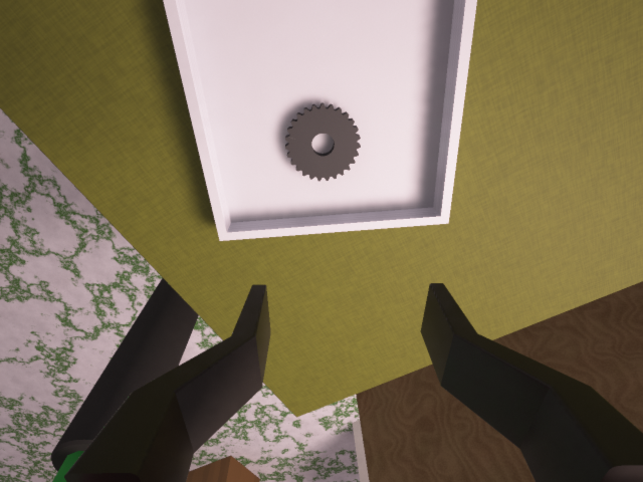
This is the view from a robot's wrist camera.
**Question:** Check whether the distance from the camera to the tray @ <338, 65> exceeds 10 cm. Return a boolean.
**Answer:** True

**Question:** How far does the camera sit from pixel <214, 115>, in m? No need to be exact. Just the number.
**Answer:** 0.23

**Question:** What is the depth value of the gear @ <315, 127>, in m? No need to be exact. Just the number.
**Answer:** 0.23

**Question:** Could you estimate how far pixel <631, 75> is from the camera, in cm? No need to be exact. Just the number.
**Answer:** 23

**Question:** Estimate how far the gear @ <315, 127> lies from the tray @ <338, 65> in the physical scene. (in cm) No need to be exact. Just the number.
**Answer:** 4

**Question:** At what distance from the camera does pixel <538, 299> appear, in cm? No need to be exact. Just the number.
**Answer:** 32

